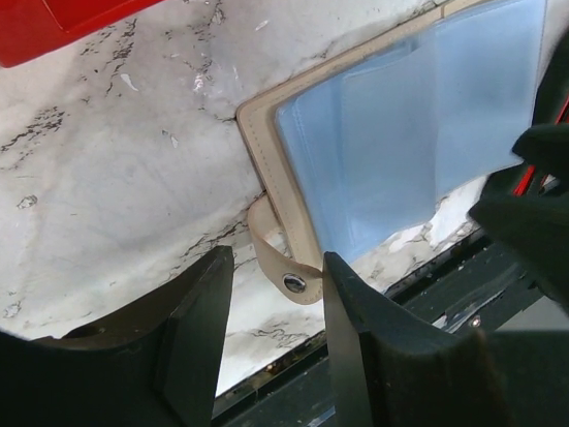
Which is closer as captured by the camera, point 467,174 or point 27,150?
point 27,150

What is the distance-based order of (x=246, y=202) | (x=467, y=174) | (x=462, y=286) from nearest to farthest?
(x=246, y=202)
(x=467, y=174)
(x=462, y=286)

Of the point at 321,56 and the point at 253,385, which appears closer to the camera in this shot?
the point at 321,56

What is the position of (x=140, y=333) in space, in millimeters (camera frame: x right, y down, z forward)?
(-26, 21, 73)

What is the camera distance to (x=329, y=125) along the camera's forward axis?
0.555ft

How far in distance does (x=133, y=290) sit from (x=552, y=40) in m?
0.257

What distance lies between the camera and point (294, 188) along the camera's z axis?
18.2 cm

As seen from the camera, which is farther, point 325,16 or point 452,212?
point 452,212

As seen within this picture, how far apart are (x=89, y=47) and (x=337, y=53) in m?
0.091

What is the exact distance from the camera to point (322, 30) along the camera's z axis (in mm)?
154

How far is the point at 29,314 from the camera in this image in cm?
15.1

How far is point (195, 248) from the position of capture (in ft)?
0.567

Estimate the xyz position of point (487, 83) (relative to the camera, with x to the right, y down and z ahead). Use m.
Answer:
(0.099, -0.064, 0.194)

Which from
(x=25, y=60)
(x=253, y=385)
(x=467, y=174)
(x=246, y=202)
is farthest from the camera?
(x=253, y=385)

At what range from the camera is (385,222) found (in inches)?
8.21

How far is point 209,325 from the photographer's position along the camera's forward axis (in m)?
0.108

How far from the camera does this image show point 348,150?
179mm

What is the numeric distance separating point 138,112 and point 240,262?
82 mm

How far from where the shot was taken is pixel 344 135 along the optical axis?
6.88 inches

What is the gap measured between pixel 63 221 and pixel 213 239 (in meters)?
0.058

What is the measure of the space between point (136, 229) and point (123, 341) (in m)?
0.096

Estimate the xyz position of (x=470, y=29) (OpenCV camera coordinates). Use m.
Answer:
(0.083, -0.082, 0.178)

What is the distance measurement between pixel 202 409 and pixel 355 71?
13.4cm
